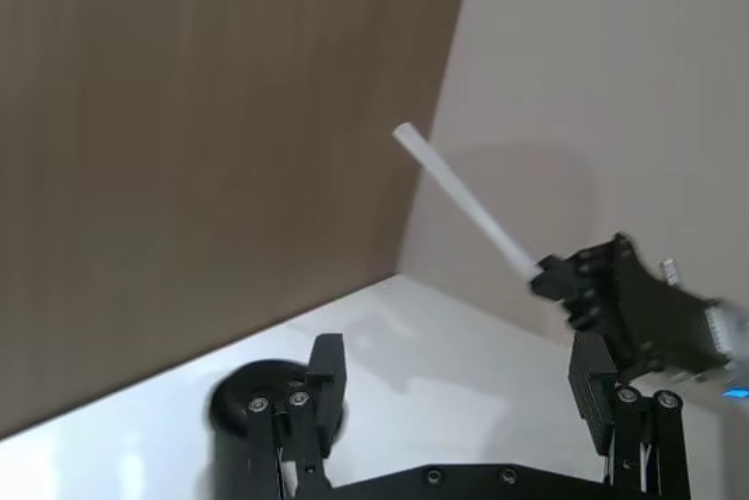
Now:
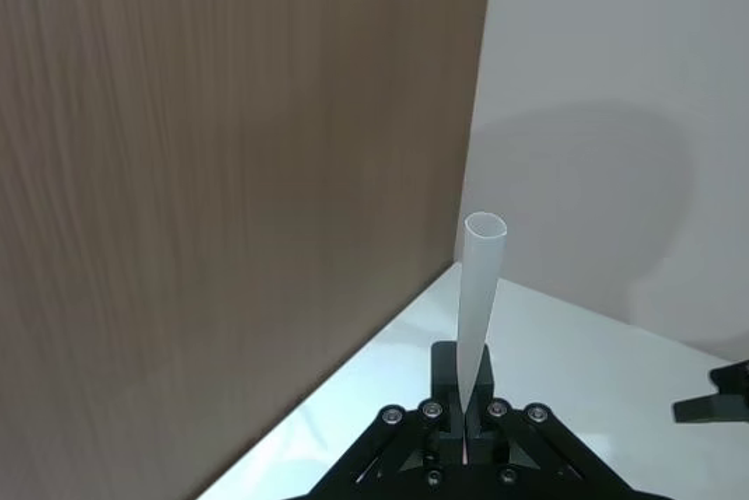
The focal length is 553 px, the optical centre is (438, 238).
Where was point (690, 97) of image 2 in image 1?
[597, 141]
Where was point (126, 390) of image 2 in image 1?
[121, 246]
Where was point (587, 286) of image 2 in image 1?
[508, 301]
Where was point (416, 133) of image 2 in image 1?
[378, 139]
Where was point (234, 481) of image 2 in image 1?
[180, 377]
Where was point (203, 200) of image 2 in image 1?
[212, 116]
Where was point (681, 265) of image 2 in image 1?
hidden
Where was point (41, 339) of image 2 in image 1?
[79, 169]
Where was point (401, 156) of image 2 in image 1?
[363, 152]
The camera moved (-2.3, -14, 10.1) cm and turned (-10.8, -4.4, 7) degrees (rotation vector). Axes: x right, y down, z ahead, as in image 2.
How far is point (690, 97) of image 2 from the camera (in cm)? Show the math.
Match in image 1: (597, 141)
Lens distortion: small
Without the rotation = (597, 141) rotated by (10.8, 4.4, -7) degrees = (634, 1)
Shift in y = 1 - 97 = -96 px
Pixels from centre = 1 - 238 = -237 px
Depth = (focal length * move down - pixels from centre * move ahead) / shift = (553 * (-14) - (-237) * 10.1) / (-96) = (-7742 - (-2393.7)) / (-96) = -5348.3 / (-96) = 55.7 cm
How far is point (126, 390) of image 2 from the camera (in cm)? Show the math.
Match in image 1: (121, 246)
Lens distortion: small
Without the rotation = (121, 246) rotated by (10.8, 4.4, -7) degrees = (170, 178)
Shift in y = 178 - 390 = -212 px
Pixels from centre = 178 - 238 = -60 px
Depth = (focal length * move down - pixels from centre * move ahead) / shift = (553 * (-14) - (-60) * 10.1) / (-212) = (-7742 - (-606)) / (-212) = -7136 / (-212) = 33.7 cm
